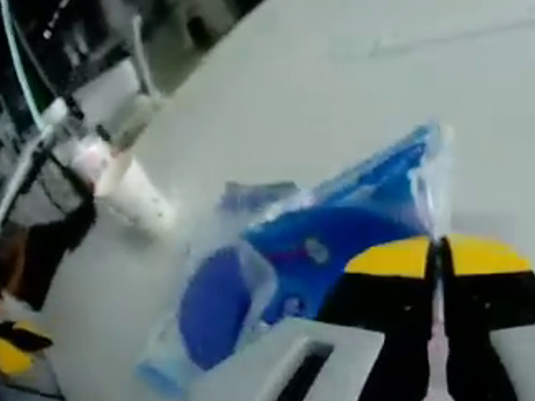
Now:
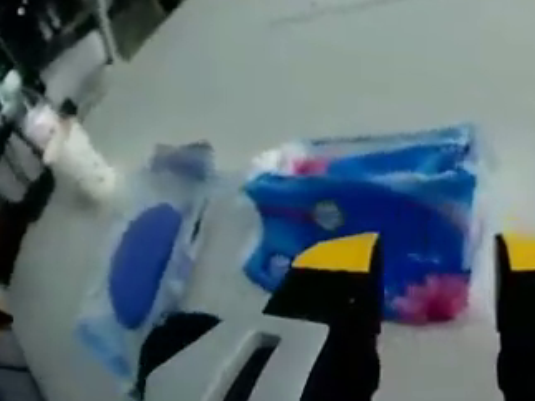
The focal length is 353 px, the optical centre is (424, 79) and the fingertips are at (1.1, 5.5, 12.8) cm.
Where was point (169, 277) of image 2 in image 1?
[253, 320]
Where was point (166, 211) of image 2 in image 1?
[248, 251]
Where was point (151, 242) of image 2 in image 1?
[230, 283]
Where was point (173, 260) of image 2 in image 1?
[257, 303]
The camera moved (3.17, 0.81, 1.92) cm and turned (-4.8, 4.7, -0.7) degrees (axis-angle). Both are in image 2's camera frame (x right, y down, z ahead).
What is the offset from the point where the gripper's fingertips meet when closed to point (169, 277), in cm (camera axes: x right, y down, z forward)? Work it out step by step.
In image 1: (253, 320)
Lens distortion: too large to triangulate
Estimated depth ≈ 15.9 cm
Right of the camera ≈ -16.9 cm
Down from the camera ≈ 13.2 cm
Offset = (right, down, depth) − fingertips = (-16.9, 13.2, 15.9) − (1.1, 5.5, 12.8) = (-18.0, 7.7, 3.1) cm
Is that point where the fingertips would close? no
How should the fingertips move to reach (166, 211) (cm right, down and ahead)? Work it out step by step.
In image 1: (248, 251)
Lens distortion: too large to triangulate
Estimated depth ≈ 20.1 cm
Right of the camera ≈ -19.7 cm
Down from the camera ≈ 10.1 cm
Offset = (right, down, depth) − fingertips = (-19.7, 10.1, 20.1) − (1.1, 5.5, 12.8) = (-20.8, 4.6, 7.3) cm
Is that point where the fingertips would close? no
